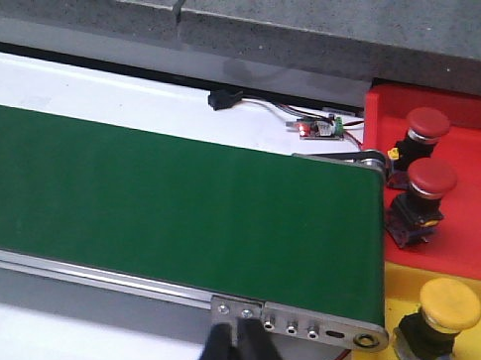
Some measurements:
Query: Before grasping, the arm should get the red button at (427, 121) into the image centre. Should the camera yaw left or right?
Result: Right.
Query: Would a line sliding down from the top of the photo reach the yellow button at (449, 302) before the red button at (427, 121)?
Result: No.
